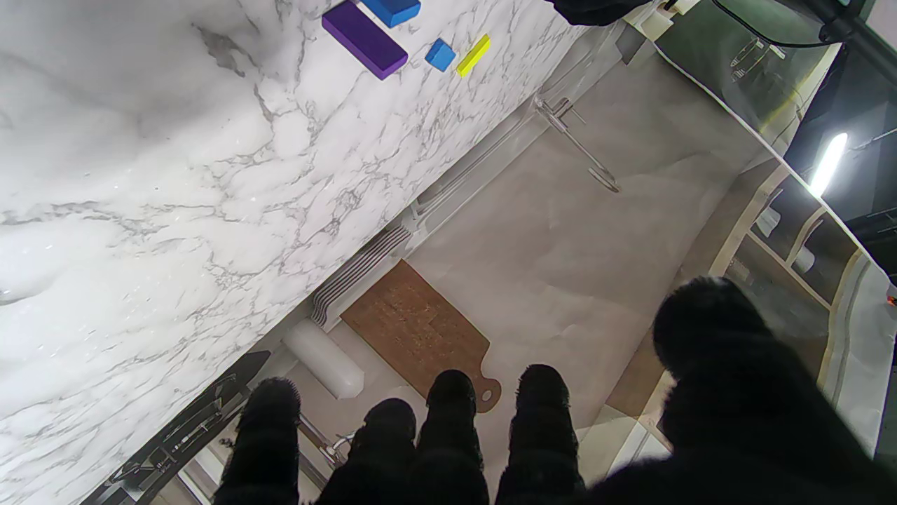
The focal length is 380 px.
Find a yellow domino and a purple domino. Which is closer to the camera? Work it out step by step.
Yellow domino: pixel (481, 48), depth: about 40.0 cm
Purple domino: pixel (347, 23), depth: about 19.6 cm
Compare the depths: 19.6 < 40.0
Closer to the camera: purple domino
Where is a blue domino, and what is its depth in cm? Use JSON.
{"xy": [440, 57], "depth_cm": 33.3}
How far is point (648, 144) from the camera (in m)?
1.004
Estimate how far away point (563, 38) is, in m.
0.736
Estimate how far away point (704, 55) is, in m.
2.415
